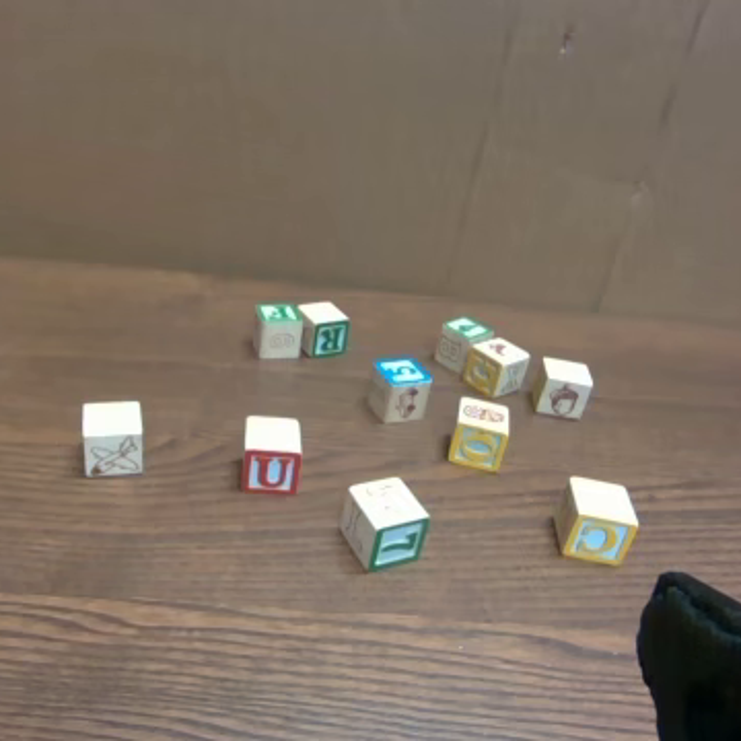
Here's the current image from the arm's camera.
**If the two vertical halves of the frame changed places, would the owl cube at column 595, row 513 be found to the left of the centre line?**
yes

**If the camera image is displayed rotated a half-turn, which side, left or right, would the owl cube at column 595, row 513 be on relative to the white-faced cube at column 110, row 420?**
left

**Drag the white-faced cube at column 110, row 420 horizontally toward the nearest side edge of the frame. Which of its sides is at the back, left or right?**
right

